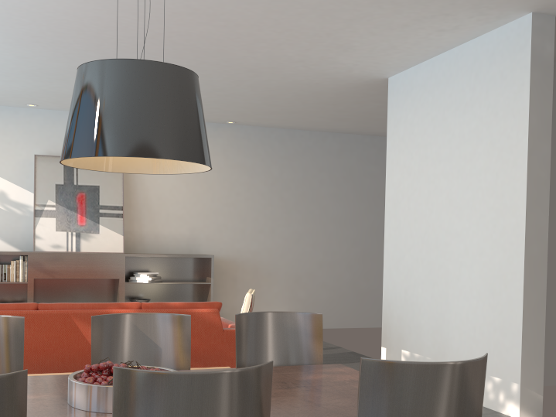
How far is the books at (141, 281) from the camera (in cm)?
961.8
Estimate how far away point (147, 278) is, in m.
9.598
